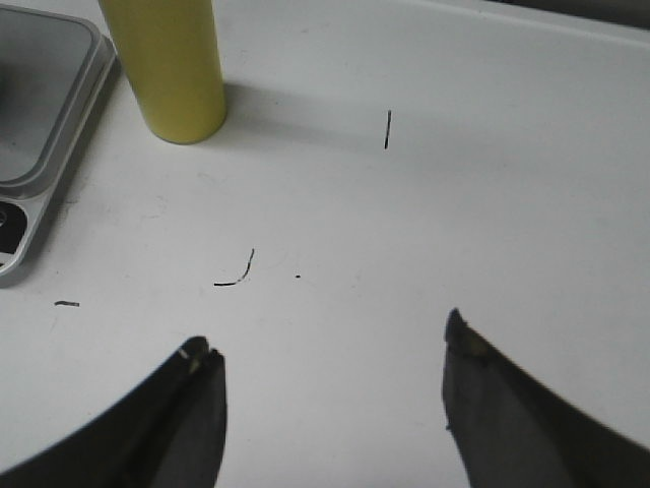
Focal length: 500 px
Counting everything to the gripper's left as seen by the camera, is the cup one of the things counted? Yes
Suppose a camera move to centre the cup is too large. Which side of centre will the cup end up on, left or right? Right
